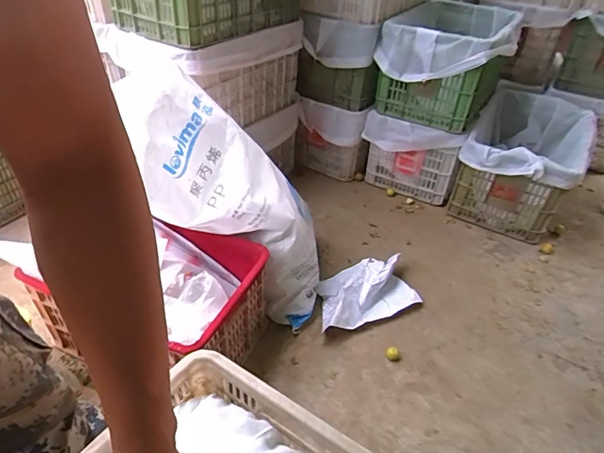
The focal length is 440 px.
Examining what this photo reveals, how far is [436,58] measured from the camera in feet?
4.83

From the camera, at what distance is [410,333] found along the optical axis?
1294 mm

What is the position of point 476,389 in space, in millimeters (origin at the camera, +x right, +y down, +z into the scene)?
(458, 427, 1160)

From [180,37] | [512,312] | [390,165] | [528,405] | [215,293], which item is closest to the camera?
[215,293]

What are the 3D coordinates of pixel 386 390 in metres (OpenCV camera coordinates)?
(0.216, 0.419, 1.119)

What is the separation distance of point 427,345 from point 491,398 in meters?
0.20

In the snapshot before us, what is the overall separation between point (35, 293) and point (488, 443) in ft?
3.78

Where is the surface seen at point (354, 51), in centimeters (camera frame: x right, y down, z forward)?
(18.9, -63.1, 158.7)

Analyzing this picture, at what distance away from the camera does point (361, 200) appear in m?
1.81

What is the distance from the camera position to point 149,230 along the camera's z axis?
1.105 feet

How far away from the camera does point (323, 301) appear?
1.36 m

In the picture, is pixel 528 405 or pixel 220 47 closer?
pixel 528 405

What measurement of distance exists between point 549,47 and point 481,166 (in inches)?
30.35

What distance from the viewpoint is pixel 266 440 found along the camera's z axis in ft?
1.97

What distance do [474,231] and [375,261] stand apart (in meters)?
0.53

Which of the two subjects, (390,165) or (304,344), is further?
(390,165)

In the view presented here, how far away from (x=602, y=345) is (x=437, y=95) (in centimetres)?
94.5

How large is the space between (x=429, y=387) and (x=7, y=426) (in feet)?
3.07

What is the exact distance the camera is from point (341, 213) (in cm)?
179.5

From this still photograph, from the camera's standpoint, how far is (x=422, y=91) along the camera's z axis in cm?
161.7

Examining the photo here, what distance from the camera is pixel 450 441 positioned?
3.407 ft

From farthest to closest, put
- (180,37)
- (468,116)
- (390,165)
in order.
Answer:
1. (390,165)
2. (468,116)
3. (180,37)
